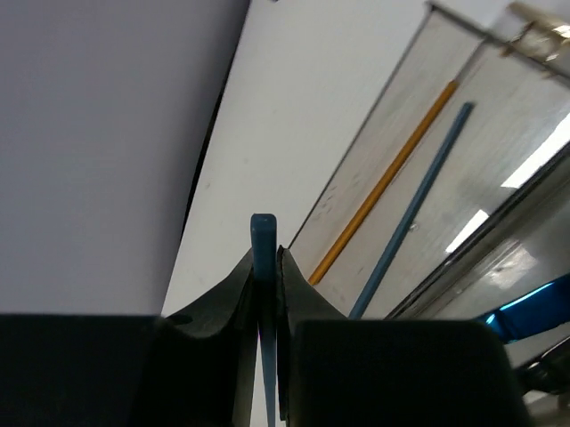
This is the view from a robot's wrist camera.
Query: Distance, the orange chopstick at (x=384, y=181) to point (x=314, y=241) (millimeters)?
Result: About 84 mm.
Query: Quick one: the orange chopstick at (x=384, y=181) or the slim blue chopstick at (x=264, y=232), which is farther out from the camera?
Result: The orange chopstick.
Query: Of point (x=509, y=164) and point (x=314, y=241), which has the smaller depth?
Result: Point (x=509, y=164).
Query: Where along the depth axis is point (x=464, y=231), counting from the camera (millimeters)?
Result: About 208 mm.
Query: Is the camera closer to point (x=242, y=70) than to point (x=138, y=213)?
Result: Yes.
Query: Distance from point (x=427, y=257) to point (x=545, y=378) (millimeters)?
Result: About 88 mm.
